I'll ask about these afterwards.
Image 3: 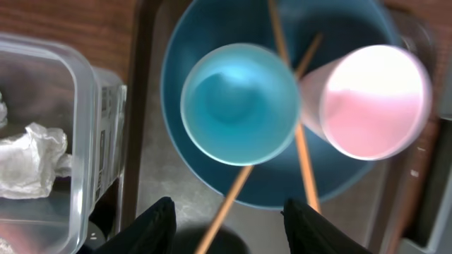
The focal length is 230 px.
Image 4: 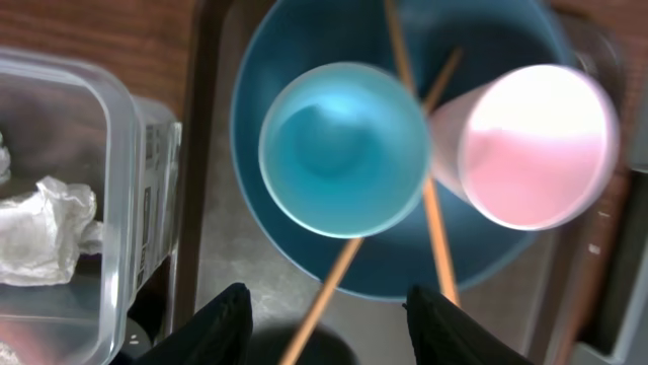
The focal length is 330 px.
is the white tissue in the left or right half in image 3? Left
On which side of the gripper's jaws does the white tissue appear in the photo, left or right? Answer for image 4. Left
